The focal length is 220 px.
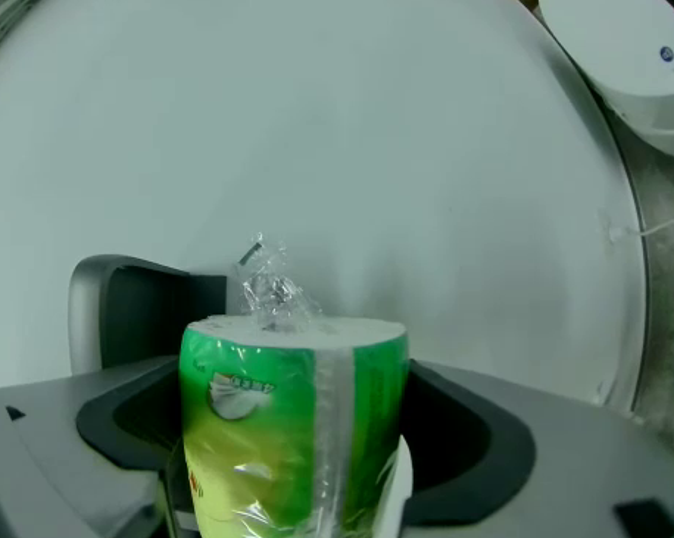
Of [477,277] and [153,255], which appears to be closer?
[153,255]

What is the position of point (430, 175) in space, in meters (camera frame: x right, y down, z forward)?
(0.092, -0.087, 0.200)

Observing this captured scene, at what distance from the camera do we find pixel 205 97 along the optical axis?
157 mm

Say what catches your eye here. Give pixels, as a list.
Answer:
- toilet paper roll (286,454)

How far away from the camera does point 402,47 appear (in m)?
0.21

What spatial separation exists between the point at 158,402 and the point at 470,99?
1.279 ft

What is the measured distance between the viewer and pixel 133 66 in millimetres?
135

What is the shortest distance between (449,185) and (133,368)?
264 mm

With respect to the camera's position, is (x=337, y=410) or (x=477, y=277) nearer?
(x=337, y=410)

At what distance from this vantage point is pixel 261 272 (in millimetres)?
164

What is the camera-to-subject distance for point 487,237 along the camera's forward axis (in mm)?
210

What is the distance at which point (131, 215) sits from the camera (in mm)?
139

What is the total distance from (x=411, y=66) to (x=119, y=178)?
13.83 inches

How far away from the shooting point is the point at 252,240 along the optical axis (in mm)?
163

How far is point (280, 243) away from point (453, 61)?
1.150 feet

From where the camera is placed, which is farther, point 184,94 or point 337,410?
point 184,94

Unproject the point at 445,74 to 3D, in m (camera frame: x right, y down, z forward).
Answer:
(0.154, -0.244, 0.220)

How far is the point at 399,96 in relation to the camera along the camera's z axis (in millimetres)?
201
